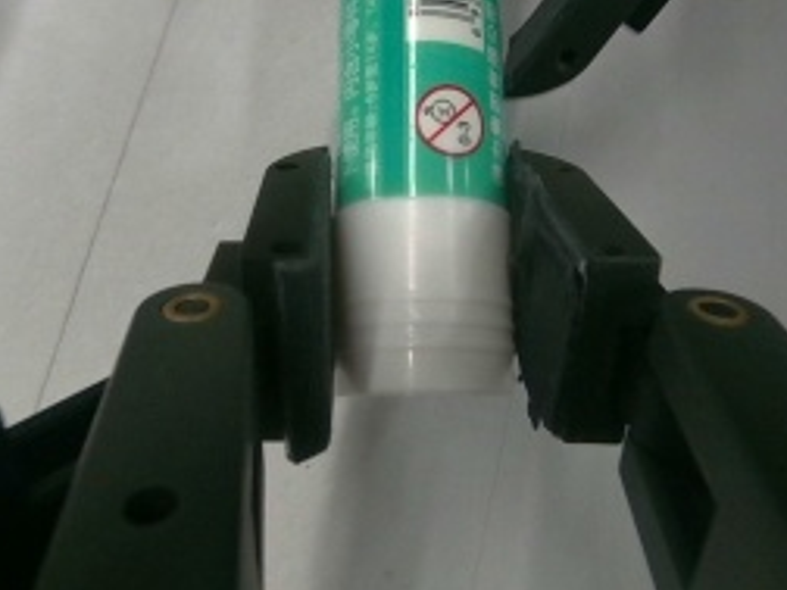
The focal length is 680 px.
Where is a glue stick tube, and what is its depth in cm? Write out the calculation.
Position in the image: (423, 216)
Edge pixels: (341, 147), (503, 142)
Apparent span = √((503 - 341)² + (147 - 142)²) = 162 px
Actual span ≈ 2.1 cm
Distance = focal length · actual span / apparent span = 680 · 2.1 / 162 = 8.8 cm
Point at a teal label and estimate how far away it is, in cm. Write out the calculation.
Position in the image: (420, 35)
Edge pixels: (341, 51), (498, 51)
Apparent span = 498 - 341 = 157 px
Actual span ≈ 2.1 cm
Distance = focal length · actual span / apparent span = 680 · 2.1 / 157 = 9.1 cm
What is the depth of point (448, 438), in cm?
13.3
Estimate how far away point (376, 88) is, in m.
0.085
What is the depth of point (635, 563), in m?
0.127
